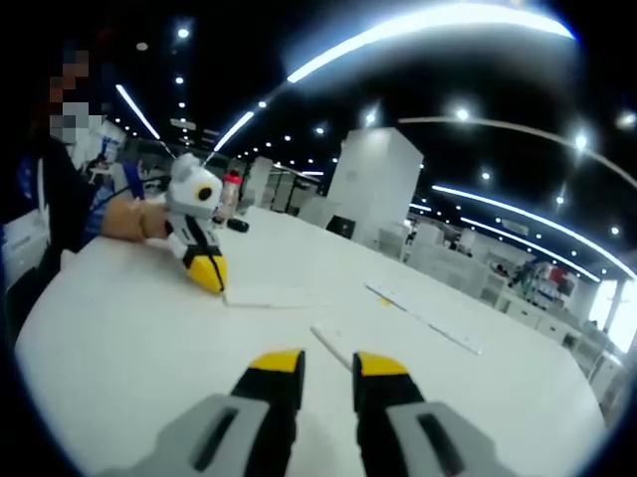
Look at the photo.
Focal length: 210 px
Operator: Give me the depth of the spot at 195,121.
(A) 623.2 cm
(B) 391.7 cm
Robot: (B)
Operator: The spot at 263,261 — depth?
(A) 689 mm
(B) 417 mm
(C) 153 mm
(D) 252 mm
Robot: (B)
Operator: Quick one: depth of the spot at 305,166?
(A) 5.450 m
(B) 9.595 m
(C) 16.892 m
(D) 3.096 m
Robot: (A)
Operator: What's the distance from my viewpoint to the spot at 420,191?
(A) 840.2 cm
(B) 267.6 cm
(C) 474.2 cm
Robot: (C)
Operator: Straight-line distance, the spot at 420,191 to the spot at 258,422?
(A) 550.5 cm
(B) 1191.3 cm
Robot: (A)
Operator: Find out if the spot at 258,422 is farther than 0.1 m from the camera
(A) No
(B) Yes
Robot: (A)
